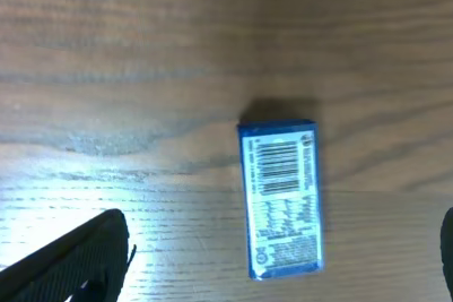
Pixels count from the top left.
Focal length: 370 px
Input: my fingertips and the blue packet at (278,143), less than 3.7 cm apart? (yes/no)
Output: No
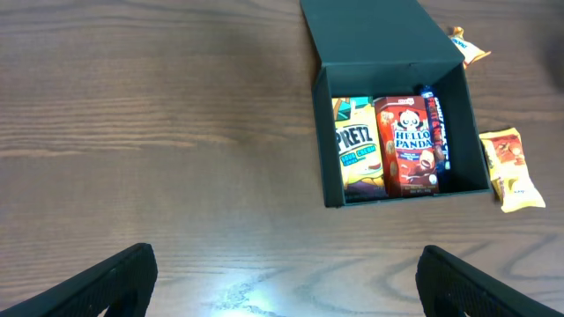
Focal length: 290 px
Input: my fingertips and the box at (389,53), less than 60 cm apart? (yes/no)
Output: Yes
